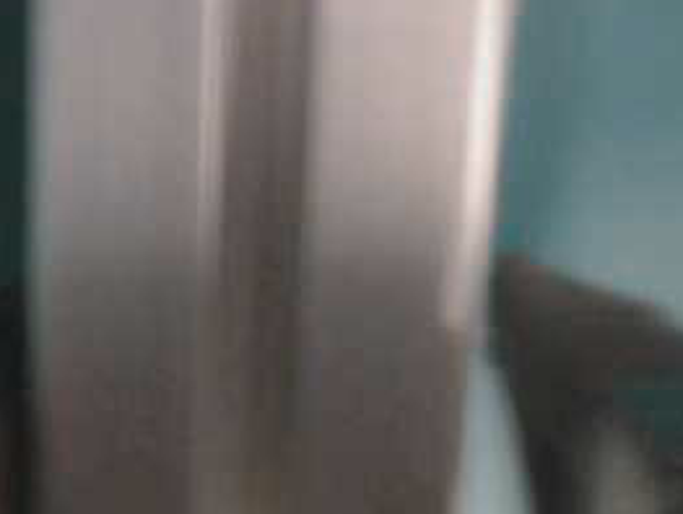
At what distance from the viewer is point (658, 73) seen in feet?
0.482

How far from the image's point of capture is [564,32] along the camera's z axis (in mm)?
146

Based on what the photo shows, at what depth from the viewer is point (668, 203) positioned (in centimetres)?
15.0

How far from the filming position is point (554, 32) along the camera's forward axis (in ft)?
0.479

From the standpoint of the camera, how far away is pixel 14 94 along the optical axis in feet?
0.477
